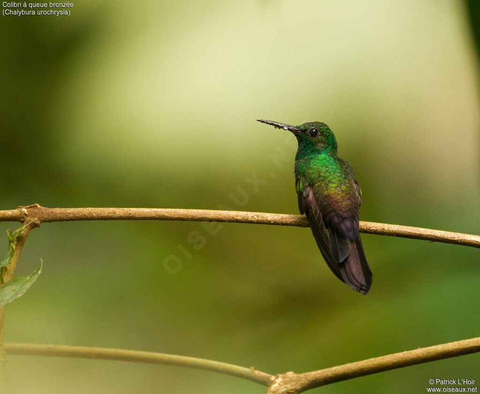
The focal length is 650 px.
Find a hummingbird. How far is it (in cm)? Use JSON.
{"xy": [330, 201], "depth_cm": 30.2}
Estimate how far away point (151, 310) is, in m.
0.32
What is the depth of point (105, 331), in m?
0.31
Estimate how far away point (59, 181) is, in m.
0.33
